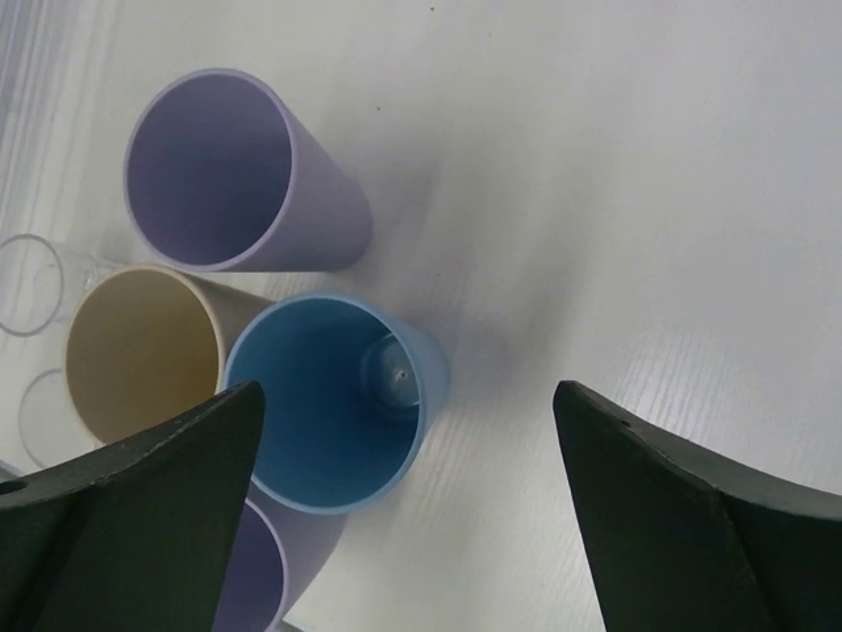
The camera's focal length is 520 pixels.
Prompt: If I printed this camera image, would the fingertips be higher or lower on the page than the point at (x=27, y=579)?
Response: higher

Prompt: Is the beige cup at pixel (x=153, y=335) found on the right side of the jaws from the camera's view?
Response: nope

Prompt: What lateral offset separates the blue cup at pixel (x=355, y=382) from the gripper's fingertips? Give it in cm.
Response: 3.6 cm to the left

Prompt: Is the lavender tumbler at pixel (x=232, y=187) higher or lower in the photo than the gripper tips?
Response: higher

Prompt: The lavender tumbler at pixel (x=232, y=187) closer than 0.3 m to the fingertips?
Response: yep

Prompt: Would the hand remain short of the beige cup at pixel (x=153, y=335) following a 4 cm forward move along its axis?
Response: yep

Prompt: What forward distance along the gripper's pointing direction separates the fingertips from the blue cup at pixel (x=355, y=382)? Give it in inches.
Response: about 3.8 in

